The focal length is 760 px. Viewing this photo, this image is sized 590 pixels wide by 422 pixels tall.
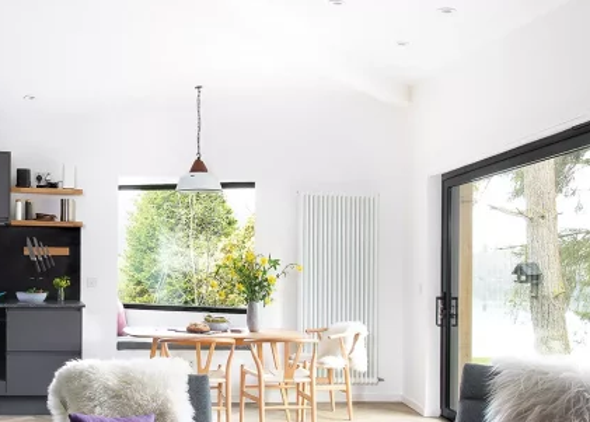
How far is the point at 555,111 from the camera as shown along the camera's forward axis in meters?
5.00

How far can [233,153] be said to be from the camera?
7491 mm

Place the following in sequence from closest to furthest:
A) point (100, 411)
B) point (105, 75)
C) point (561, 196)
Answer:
1. point (100, 411)
2. point (561, 196)
3. point (105, 75)

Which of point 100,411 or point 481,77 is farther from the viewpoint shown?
point 481,77

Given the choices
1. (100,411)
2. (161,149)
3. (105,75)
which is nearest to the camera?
(100,411)

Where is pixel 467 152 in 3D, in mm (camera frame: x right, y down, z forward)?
(1254, -428, 6315)

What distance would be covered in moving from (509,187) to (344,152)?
6.76ft

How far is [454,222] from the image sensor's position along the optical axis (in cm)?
693

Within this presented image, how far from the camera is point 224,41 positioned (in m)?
5.85

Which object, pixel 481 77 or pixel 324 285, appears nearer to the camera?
pixel 481 77

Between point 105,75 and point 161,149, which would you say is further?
point 161,149

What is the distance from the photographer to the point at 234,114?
751cm

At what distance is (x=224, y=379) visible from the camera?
6082 mm

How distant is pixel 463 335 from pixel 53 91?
401 centimetres

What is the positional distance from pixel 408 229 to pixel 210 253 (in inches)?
74.5

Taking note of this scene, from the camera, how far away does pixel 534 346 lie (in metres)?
5.43

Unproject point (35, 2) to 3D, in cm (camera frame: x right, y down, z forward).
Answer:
(-161, -131, 464)

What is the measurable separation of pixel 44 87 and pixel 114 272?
1.91 metres

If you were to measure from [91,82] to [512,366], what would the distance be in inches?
172

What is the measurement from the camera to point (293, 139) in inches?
299

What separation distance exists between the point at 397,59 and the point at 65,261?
11.4ft

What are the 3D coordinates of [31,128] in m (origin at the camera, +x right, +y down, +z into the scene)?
(-2.54, -0.81, 7.11)

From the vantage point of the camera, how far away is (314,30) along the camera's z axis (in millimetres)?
5633
